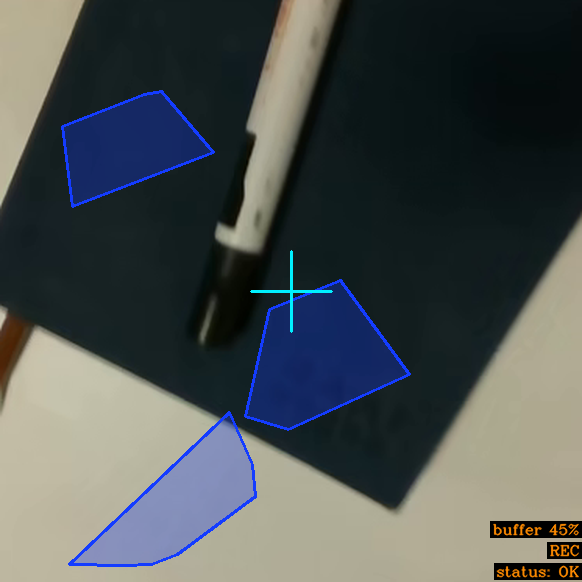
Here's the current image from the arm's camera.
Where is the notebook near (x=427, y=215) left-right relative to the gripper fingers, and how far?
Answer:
4.1 cm to the right
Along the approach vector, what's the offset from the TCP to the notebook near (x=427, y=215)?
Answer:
16.7 cm
